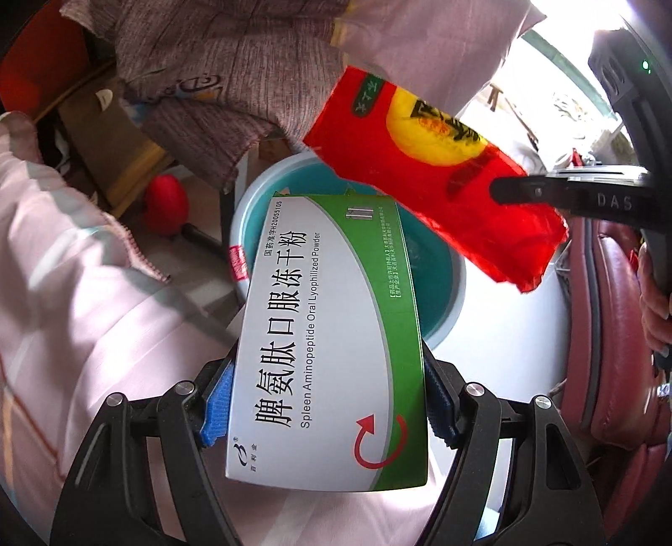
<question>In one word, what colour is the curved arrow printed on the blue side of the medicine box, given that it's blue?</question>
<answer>Red</answer>
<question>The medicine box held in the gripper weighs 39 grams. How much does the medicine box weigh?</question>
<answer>39 grams</answer>
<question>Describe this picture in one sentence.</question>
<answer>A black gripper holds a white and green medicine box over a teal round container, while another gripper at the right holds a shiny red wrapper, with pale pink fabric around them.</answer>
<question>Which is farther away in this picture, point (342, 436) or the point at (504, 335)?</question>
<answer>The point at (504, 335).</answer>
